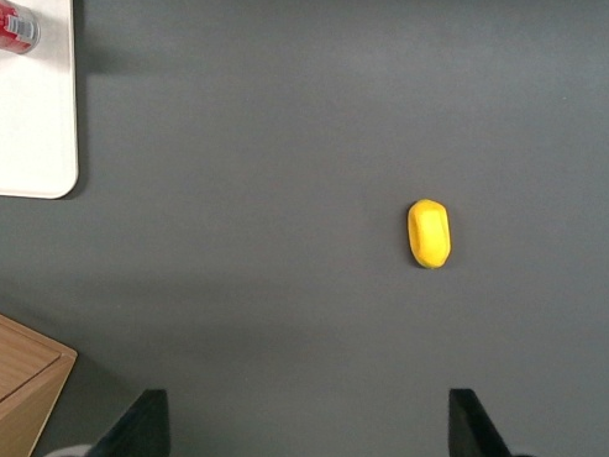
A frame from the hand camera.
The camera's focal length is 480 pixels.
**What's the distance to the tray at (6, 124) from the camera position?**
about 584 millimetres

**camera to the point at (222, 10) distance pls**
about 549 millimetres

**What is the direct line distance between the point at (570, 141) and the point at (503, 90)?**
about 104 millimetres

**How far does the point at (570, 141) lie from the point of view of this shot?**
about 558 millimetres

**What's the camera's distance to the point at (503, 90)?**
about 551 millimetres

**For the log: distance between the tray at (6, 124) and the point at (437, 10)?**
about 523 millimetres

